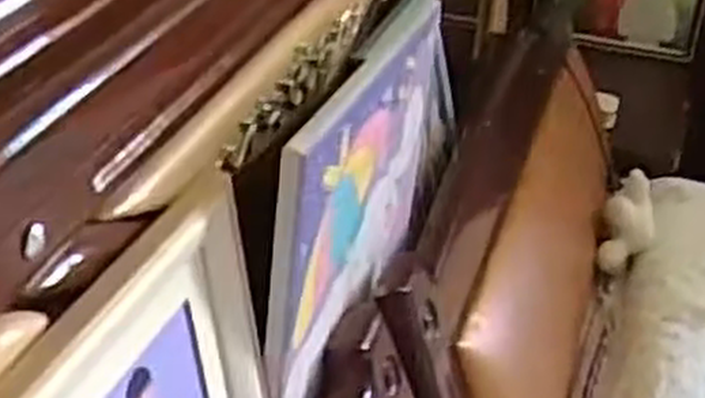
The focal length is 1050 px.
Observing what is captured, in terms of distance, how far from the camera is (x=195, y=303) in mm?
611

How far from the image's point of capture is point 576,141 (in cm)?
127.1

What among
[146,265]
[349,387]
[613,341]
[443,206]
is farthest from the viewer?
[613,341]

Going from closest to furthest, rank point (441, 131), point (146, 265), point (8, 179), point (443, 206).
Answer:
point (8, 179)
point (146, 265)
point (443, 206)
point (441, 131)

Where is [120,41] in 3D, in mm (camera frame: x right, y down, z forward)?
(-110, -75, 505)

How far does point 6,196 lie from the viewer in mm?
441

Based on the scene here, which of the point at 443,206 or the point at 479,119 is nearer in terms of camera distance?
the point at 443,206

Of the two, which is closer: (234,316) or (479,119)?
(234,316)

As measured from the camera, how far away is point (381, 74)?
2.359 feet

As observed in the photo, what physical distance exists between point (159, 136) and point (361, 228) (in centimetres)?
23.7

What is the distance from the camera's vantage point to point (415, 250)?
928 millimetres

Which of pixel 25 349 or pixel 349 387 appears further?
pixel 349 387

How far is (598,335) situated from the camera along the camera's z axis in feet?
4.175

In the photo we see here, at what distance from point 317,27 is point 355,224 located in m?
0.148

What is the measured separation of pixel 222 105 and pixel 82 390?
0.210m

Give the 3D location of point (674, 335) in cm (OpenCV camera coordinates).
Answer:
(35.9, 15.2, 115.5)

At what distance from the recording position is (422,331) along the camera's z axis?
84.1cm

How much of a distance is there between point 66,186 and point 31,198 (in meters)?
0.031

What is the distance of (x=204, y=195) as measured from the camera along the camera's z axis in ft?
1.988

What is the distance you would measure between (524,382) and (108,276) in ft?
1.884

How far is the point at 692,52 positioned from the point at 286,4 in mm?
1206

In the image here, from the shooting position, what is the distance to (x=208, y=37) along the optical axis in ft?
1.961

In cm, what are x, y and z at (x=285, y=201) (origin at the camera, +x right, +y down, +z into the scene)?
(-3.9, 0.1, 61.3)
